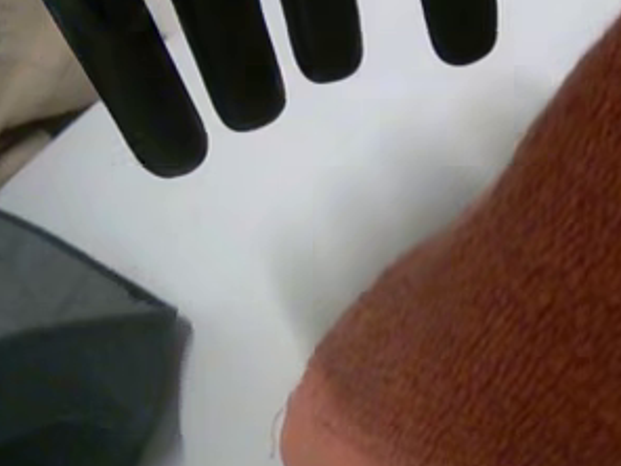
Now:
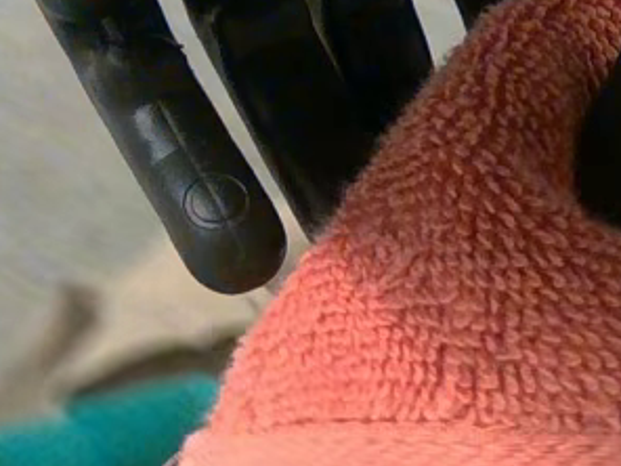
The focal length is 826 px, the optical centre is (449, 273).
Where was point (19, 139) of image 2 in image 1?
out of view
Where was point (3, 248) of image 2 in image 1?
out of view
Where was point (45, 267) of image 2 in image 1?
out of view
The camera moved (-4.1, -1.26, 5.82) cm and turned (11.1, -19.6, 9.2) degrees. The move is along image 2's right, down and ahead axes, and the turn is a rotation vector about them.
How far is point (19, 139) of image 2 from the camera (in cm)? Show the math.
Match in image 1: out of view, so can't triangulate
Depth by eye ≈ 56.8 cm
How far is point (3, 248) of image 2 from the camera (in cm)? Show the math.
Match in image 1: out of view, so can't triangulate
Depth by eye ≈ 58.4 cm
